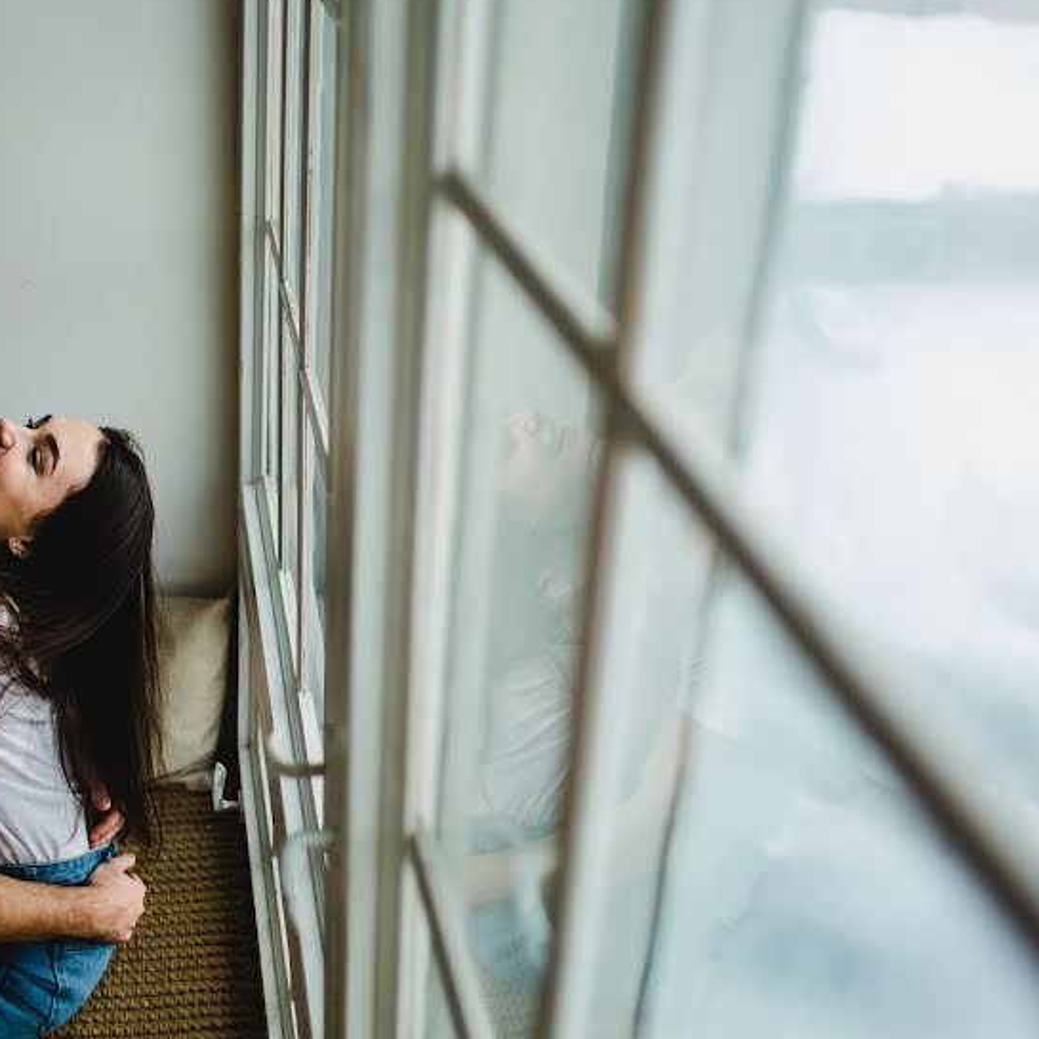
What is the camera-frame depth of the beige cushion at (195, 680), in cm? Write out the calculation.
Opposite edges: (195, 596), (195, 785)
Actual size across the line of sight ≈ 33.1 cm
Size in the image = 785 − 596 = 189 px
Focal length ≈ 1370 px
Distance from the camera = focal length × actual size ÷ size in the image = 1370 × 33.1 ÷ 189 = 239.9 cm
